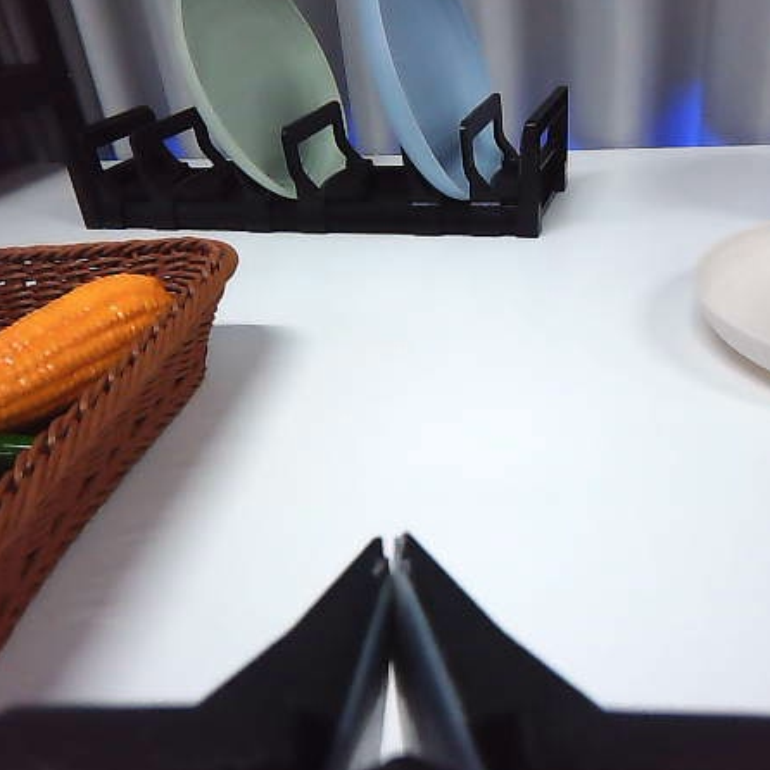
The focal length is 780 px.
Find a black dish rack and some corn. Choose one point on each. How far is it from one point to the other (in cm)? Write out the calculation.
Black dish rack: at (147, 192), depth ≈ 64.7 cm
Corn: at (37, 365), depth ≈ 33.2 cm
Offset in the image plane ≈ 16.9 cm
Depth offset = 64.7 - 33.2 = 31.5 cm
Distance = √(offset in the image plane² + depth offset²) = √(16.9² + 31.5²) = 35.7 cm
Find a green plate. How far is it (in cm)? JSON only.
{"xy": [259, 73], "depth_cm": 61.7}
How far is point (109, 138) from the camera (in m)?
0.658
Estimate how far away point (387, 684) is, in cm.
11.7
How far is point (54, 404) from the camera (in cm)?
34.1
